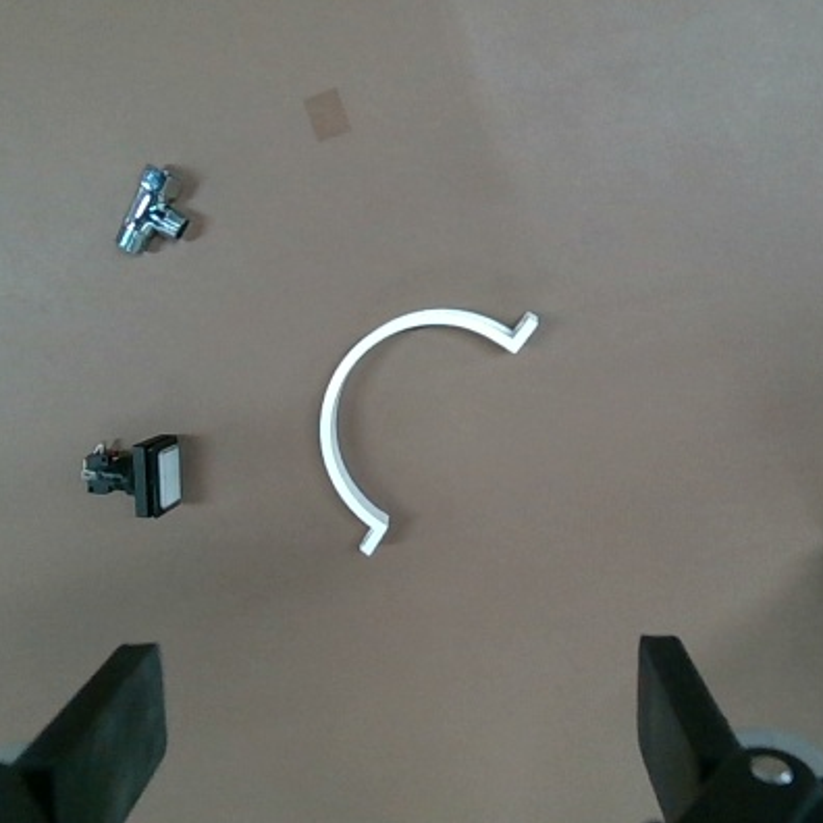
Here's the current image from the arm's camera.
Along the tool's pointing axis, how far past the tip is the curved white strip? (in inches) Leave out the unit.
14.7
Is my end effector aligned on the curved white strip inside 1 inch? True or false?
False.
